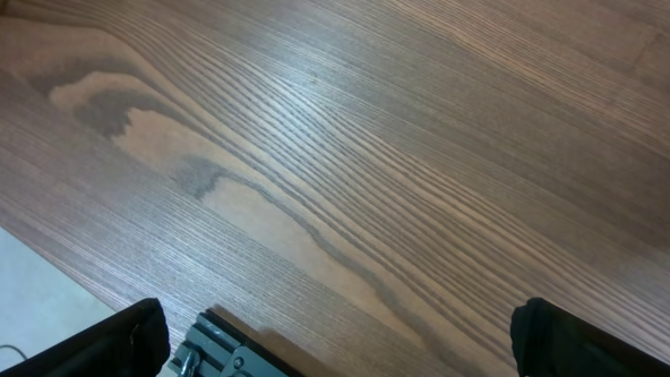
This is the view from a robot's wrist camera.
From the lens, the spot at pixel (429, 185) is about 351 mm away.
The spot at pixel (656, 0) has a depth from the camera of 339 mm.
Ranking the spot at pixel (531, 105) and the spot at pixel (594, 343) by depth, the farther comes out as the spot at pixel (531, 105).
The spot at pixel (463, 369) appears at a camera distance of 331 mm.
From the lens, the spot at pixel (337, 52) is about 377 mm away.
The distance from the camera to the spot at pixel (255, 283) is 365 mm.
